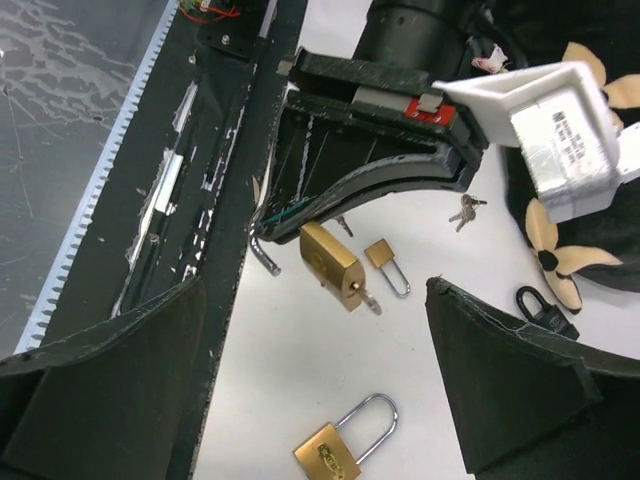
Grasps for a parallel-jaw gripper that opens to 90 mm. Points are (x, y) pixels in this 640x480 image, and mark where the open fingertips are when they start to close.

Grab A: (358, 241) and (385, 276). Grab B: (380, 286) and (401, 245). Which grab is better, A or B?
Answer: A

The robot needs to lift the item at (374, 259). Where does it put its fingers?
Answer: [[361, 265], [392, 245]]

